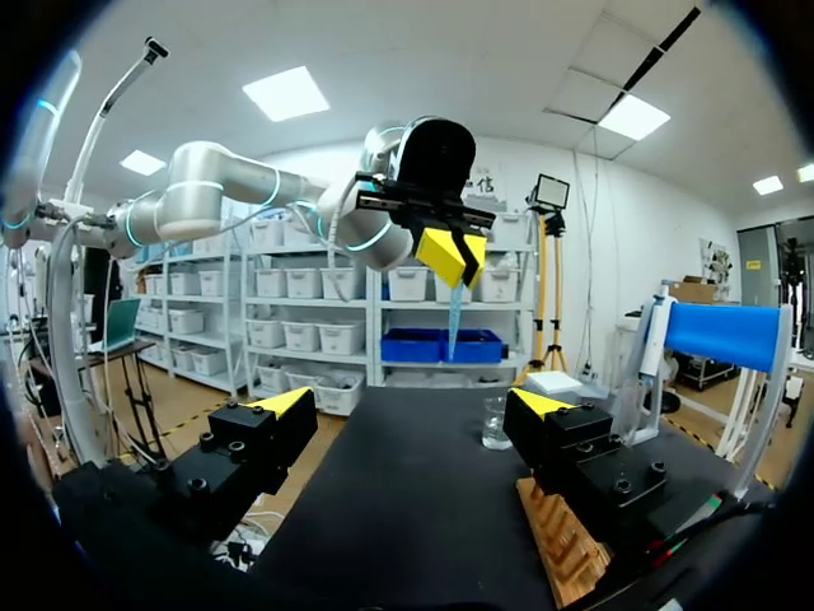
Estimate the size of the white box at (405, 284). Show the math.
Real span ≈ 24.4 cm
Opposite edges: (389, 284), (425, 284)
Apparent span = 425 - 389 = 36 px
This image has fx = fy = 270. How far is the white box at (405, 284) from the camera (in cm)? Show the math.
Distance from the camera = focal length × real span / apparent span = 270 × 24.4 / 36 = 183.0 cm
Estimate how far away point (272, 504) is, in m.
0.884
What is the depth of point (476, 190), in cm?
236.0
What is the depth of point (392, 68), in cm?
143.7
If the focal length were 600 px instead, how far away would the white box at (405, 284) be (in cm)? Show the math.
Distance from the camera = focal length × real span / apparent span = 600 × 24.4 / 36 = 406.7 cm
